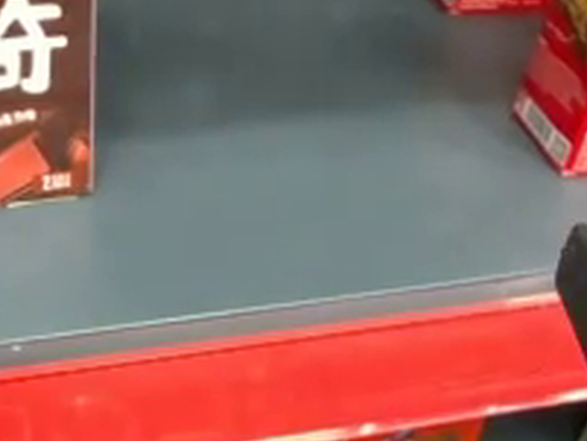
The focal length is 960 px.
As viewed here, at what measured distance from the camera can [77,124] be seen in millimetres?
289

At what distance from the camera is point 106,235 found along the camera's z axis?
289 millimetres

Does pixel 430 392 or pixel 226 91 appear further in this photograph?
pixel 226 91

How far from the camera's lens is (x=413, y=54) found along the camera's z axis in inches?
15.67

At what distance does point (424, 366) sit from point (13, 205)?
13.5 cm

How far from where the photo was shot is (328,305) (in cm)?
27.0

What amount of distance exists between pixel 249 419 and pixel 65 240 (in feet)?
0.253

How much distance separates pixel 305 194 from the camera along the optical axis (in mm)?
315

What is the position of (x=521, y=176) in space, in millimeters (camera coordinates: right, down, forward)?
(73, -14, 335)

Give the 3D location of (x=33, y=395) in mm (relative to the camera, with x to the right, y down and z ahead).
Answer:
(-67, 46, 240)

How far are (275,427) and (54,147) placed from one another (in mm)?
108

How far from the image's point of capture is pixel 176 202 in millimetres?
305

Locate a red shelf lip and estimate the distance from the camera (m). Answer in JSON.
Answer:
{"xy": [226, 410], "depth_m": 0.263}

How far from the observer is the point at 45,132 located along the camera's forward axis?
11.29 inches

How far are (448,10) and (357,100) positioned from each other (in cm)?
8.9

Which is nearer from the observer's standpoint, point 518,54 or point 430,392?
point 430,392

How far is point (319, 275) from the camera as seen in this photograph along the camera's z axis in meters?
0.282
